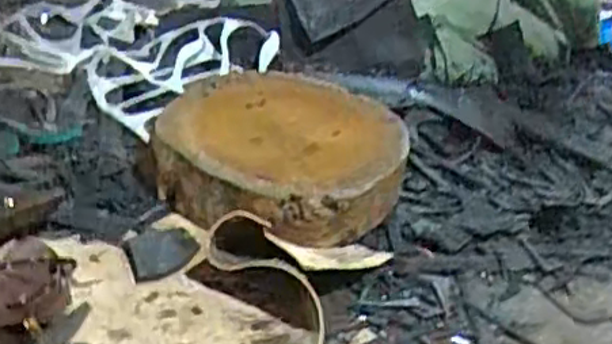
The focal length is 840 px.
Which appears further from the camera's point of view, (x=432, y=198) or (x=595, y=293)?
(x=432, y=198)

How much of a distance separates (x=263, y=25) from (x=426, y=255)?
65.8 cm

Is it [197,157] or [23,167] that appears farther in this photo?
[23,167]

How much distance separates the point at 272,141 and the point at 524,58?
56.5cm

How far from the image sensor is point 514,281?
43.10 inches

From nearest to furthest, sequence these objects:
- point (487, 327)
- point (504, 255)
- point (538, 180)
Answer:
point (487, 327) < point (504, 255) < point (538, 180)

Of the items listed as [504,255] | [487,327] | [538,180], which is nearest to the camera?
[487,327]

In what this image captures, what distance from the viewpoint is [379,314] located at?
99.0cm

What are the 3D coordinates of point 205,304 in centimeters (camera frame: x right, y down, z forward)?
(-11.7, 15.4, 97.2)

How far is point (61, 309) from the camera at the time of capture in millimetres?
847

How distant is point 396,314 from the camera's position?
1000 mm

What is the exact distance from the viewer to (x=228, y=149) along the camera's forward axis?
1238 millimetres

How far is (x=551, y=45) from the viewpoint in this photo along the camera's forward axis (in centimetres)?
164.2

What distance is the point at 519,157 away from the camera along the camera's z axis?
134.9cm

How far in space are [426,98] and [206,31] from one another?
17.10 inches

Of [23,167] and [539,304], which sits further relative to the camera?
[23,167]

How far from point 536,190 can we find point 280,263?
19.12 inches

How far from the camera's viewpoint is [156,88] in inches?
54.94

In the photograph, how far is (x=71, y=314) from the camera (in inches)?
33.21

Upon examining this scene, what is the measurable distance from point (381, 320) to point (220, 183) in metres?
0.28

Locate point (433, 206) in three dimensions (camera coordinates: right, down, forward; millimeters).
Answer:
(183, 50, 1212)

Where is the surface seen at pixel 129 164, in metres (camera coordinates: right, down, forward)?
(-0.246, -0.010, 1.157)

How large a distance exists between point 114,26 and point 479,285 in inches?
42.08
